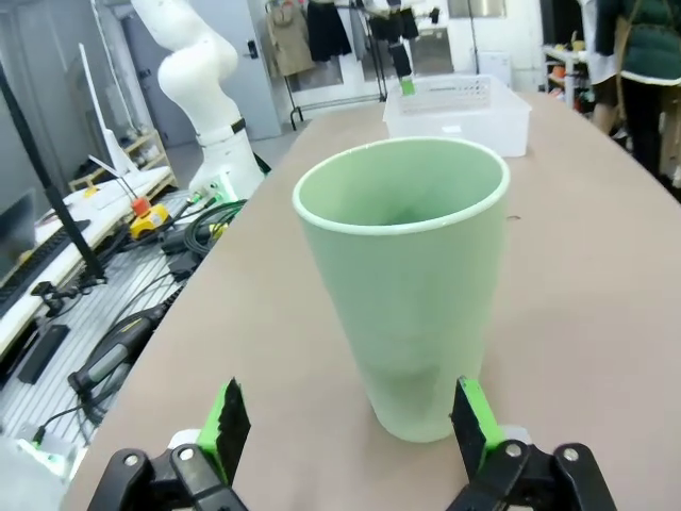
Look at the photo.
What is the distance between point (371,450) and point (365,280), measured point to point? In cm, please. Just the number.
13.7
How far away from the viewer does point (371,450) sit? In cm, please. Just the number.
21.9
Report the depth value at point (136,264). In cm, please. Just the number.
77.7
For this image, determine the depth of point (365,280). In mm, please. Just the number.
134
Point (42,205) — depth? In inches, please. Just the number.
85.0
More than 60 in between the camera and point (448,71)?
Yes.
